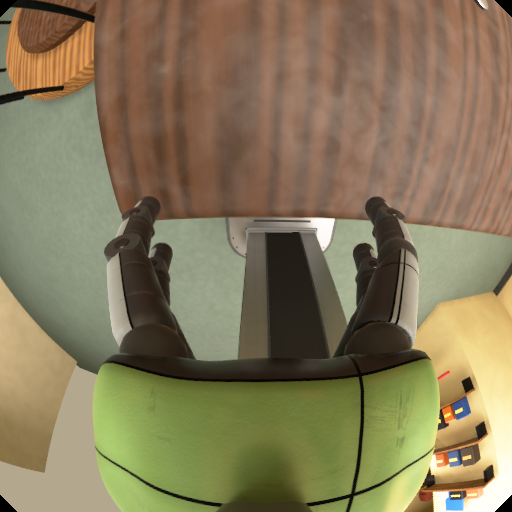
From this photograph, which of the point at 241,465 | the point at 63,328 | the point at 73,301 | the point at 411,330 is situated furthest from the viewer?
the point at 63,328

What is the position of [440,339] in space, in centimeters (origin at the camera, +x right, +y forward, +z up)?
(192.0, 147.3, -86.9)

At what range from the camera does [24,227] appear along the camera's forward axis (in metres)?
1.096

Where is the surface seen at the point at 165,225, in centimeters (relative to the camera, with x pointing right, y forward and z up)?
(-52.1, 112.9, 17.6)

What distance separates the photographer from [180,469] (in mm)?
17

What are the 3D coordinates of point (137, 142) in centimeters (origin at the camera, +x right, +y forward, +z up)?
(-13.3, 18.7, 12.8)

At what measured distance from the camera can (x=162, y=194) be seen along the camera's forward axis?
22.8cm

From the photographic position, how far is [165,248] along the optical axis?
0.139 meters

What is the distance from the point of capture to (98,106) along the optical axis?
15.3 cm

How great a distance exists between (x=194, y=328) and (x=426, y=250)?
202.5 centimetres

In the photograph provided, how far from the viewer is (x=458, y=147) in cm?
16.2

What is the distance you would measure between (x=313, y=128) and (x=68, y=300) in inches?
108.46

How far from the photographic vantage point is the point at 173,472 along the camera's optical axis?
17mm

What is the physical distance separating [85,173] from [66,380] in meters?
5.172

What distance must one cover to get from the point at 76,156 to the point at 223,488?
4.796 feet

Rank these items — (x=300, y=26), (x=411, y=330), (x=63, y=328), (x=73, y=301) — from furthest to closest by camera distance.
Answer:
(x=63, y=328), (x=73, y=301), (x=300, y=26), (x=411, y=330)

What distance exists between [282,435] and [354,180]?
0.247 meters

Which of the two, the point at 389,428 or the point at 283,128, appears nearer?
the point at 389,428

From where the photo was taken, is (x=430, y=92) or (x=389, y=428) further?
(x=430, y=92)

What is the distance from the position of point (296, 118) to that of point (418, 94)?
15.6 cm

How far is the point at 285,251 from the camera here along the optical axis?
2.396 ft

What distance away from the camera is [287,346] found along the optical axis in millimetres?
446

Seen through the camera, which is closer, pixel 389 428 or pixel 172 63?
pixel 389 428
